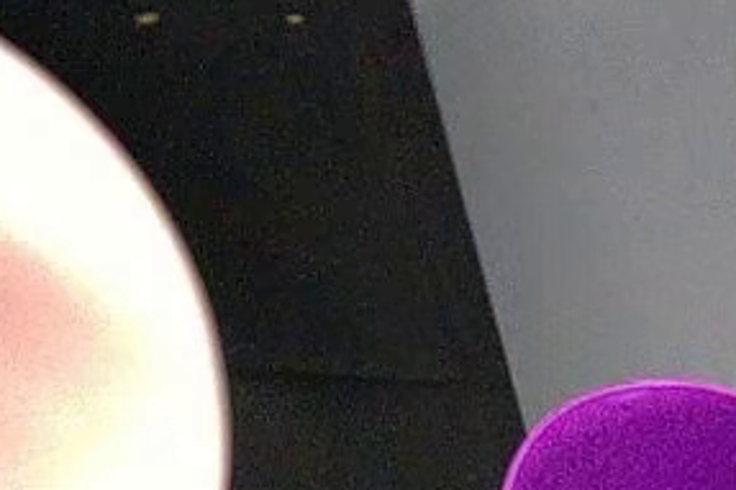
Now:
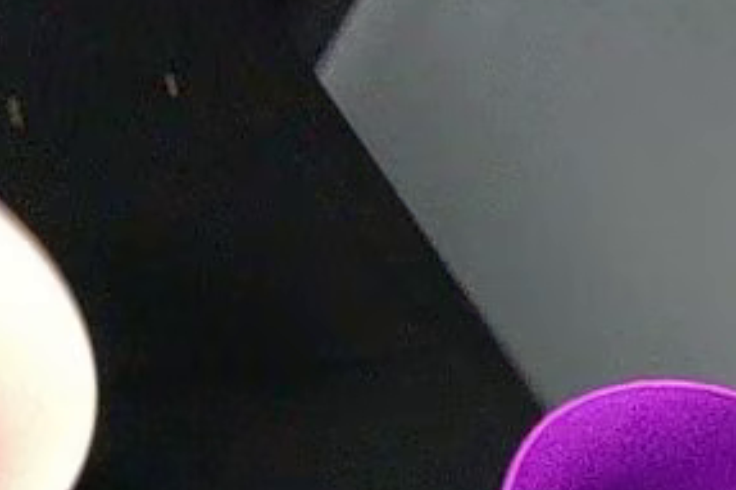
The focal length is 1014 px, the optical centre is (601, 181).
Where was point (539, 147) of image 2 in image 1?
[582, 153]
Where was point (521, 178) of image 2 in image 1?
[553, 175]
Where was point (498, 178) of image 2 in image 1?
[530, 165]
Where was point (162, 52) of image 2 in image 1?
out of view
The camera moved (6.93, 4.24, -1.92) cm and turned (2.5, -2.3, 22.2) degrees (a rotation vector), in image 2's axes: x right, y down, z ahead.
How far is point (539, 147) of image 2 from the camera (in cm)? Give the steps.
In image 1: (582, 153)
Lens distortion: small
With the camera's turn undone = (582, 153) rotated by (-2.5, 2.3, -22.2) degrees = (621, 198)
Disparity in x = 621 - 539 = 82 px
Pixels from centre = 621 - 601 = 20 px
Depth = (focal length * move right - pixels from centre * move ahead) / disparity = (1014 * 6.93 - 20 * (-1.92)) / 82 = (7027.02 - (-38.4)) / 82 = 7065.42 / 82 = 86.2 cm
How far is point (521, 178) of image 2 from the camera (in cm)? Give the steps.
In image 1: (553, 175)
Lens distortion: small
With the camera's turn undone = (553, 175) rotated by (-2.5, 2.3, -22.2) degrees = (602, 229)
Disparity in x = 602 - 521 = 81 px
Pixels from centre = 602 - 601 = 1 px
Depth = (focal length * move right - pixels from centre * move ahead) / disparity = (1014 * 6.93 - 1 * (-1.92)) / 81 = (7027.02 - (-1.92)) / 81 = 7028.94 / 81 = 86.8 cm
